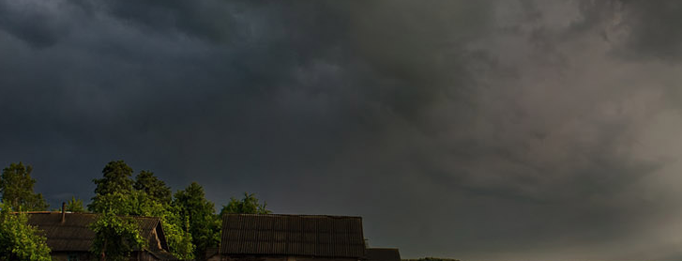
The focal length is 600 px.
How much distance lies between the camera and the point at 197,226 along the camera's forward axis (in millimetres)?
72937

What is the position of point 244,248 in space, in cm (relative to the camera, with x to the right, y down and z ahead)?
(-681, 877, 4565)

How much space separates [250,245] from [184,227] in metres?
27.0

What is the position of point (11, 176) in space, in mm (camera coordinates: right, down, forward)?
(-36089, 5499, 74817)

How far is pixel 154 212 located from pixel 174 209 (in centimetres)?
950

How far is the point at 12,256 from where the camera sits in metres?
41.3

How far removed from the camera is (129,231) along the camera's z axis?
42.4 m

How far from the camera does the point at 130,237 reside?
42655 mm

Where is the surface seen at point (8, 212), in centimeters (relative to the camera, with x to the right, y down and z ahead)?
(-2047, 534, 4192)

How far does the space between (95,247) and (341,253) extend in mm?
16406

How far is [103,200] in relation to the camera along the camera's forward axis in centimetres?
5181

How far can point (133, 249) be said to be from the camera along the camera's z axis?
43.3 m

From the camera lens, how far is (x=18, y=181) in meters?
74.7

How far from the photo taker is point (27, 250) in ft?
131

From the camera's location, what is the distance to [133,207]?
54455 mm
